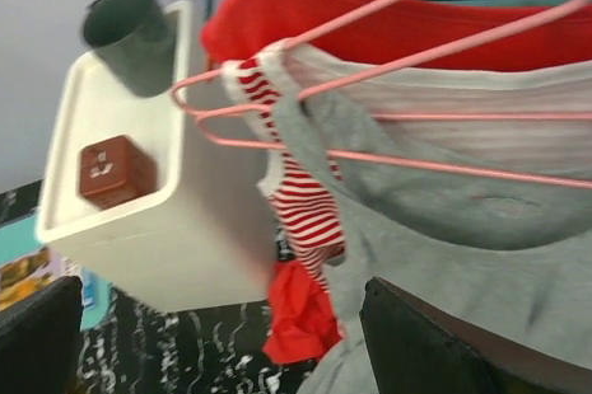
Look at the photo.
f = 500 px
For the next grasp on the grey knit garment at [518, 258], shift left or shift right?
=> right
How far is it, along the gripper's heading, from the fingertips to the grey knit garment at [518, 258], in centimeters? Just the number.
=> 10.0
